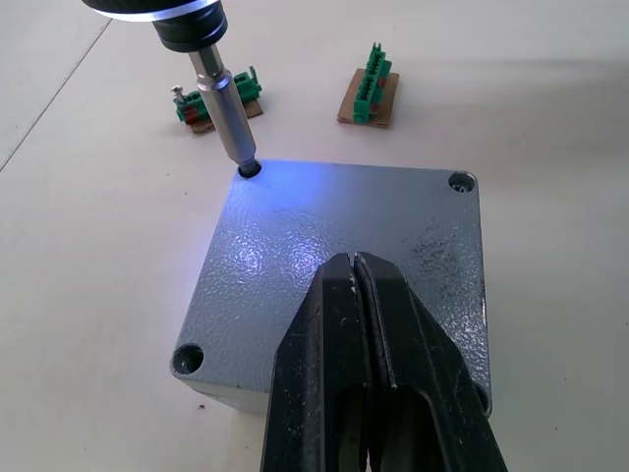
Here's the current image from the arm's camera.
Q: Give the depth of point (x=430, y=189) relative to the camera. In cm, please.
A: 12cm
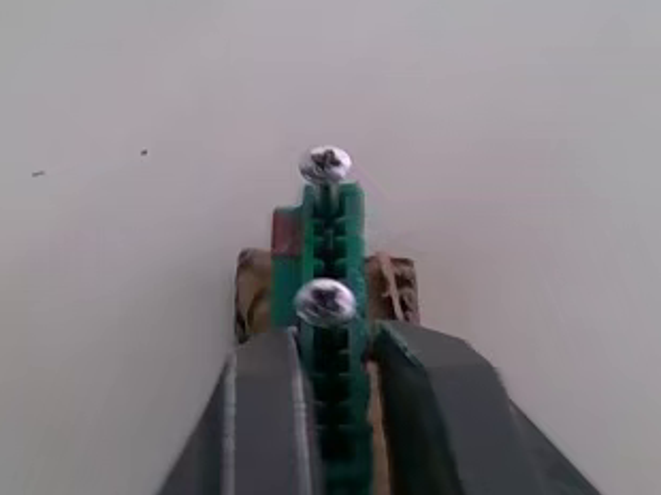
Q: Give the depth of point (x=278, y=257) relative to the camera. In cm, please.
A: 12cm
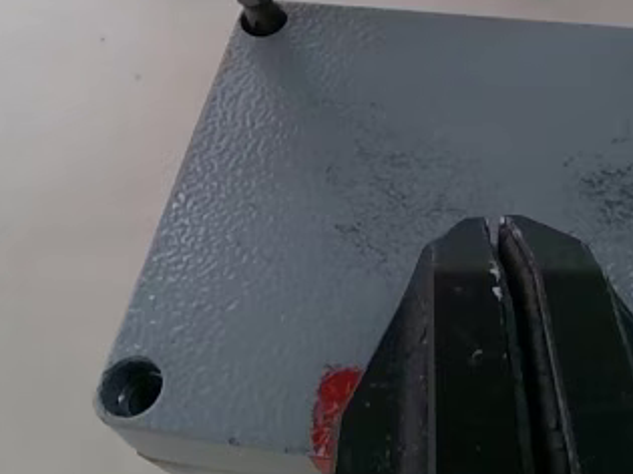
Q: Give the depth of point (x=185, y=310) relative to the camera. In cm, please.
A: 10cm
